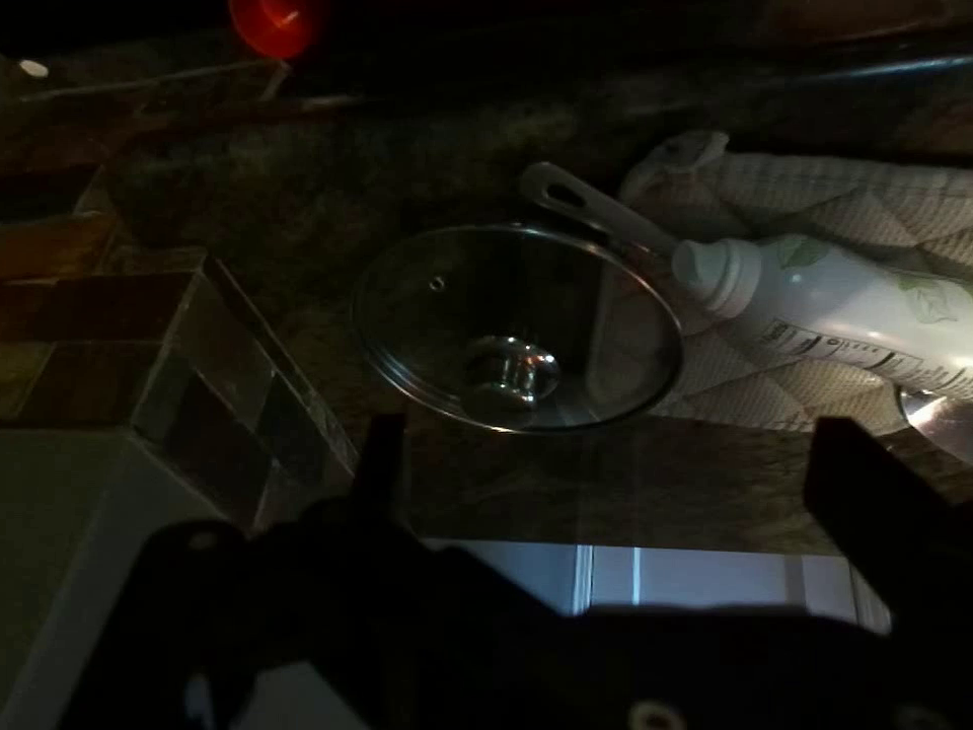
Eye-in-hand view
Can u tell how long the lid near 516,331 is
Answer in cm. 18.8
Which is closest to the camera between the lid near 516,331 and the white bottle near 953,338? white bottle
